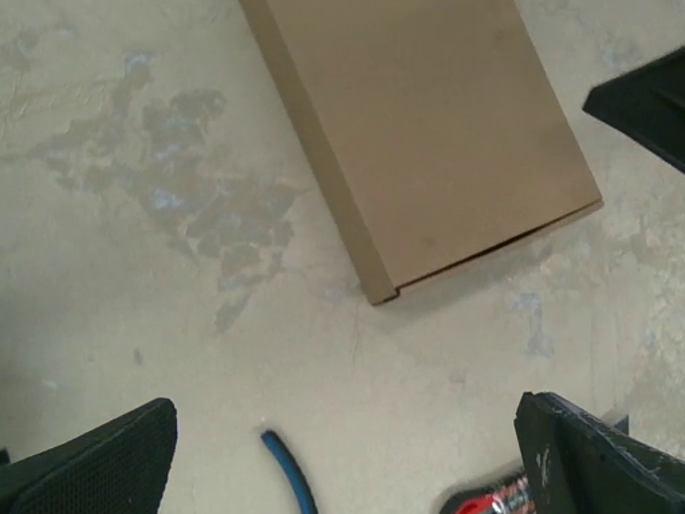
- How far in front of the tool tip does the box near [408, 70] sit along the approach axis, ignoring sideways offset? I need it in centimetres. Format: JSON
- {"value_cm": 29.9}
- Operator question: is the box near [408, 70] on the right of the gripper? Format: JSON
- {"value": true}
